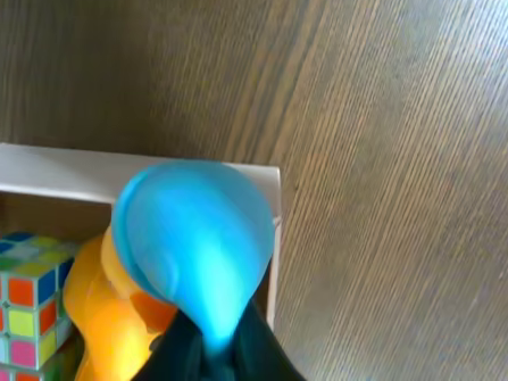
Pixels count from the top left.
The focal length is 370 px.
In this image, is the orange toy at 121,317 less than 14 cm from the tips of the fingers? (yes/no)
yes
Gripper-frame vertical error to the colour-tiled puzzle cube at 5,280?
64 mm down
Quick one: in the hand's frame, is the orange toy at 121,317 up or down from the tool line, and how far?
63 mm down
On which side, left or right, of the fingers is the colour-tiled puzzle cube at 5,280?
left
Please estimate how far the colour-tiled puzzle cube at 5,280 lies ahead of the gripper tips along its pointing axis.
82 mm
